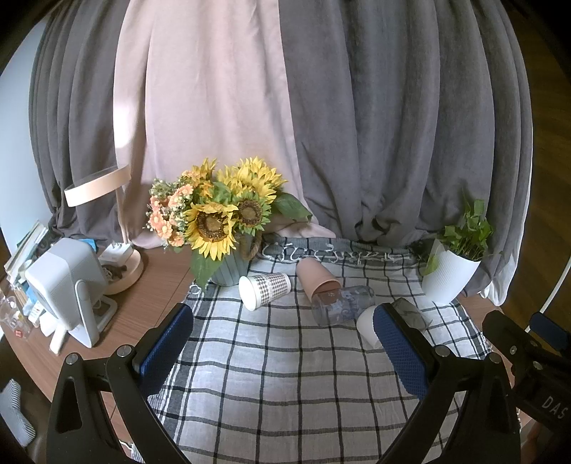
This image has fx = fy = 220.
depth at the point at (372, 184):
0.497 m
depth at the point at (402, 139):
0.425 m
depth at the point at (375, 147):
0.436 m
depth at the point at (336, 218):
0.617 m
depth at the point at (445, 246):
0.393 m
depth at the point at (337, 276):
0.538 m
